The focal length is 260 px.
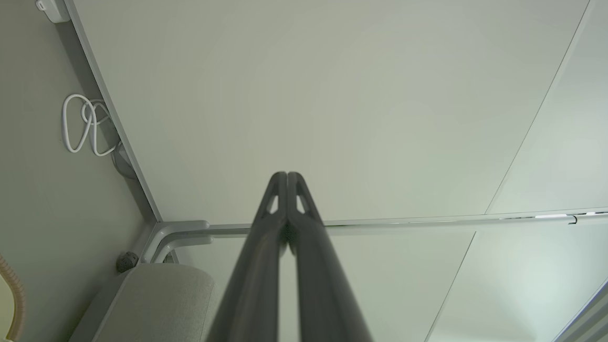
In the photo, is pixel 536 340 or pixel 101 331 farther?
pixel 536 340

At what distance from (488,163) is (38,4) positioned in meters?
1.260

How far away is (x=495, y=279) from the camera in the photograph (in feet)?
3.654

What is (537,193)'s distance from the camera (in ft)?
2.937

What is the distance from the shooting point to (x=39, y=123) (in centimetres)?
51.5

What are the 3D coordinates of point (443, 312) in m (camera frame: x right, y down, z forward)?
(0.665, 0.672, 1.243)

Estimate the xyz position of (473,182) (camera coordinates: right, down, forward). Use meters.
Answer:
(0.553, 0.037, 0.850)

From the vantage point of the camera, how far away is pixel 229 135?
0.717 metres

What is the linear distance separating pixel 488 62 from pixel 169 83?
2.655 feet

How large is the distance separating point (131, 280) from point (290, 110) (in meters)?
0.609

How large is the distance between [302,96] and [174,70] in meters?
0.327

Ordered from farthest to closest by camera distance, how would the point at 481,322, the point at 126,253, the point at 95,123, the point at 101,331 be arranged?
the point at 481,322 > the point at 126,253 > the point at 95,123 > the point at 101,331

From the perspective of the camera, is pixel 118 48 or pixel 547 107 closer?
pixel 118 48

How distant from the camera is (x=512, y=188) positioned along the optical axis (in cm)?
87.9

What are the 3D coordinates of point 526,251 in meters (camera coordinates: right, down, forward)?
(0.874, 0.318, 1.018)

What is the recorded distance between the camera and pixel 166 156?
74.3cm

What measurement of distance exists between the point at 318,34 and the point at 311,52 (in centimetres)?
4.2

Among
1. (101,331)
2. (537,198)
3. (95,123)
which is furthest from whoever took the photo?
(537,198)

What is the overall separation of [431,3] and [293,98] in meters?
0.382

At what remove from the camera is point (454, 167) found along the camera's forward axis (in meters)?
0.814

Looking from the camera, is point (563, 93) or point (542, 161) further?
point (542, 161)

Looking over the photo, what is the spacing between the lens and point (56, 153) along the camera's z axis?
55.7 cm

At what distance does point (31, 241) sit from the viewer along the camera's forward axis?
492 mm
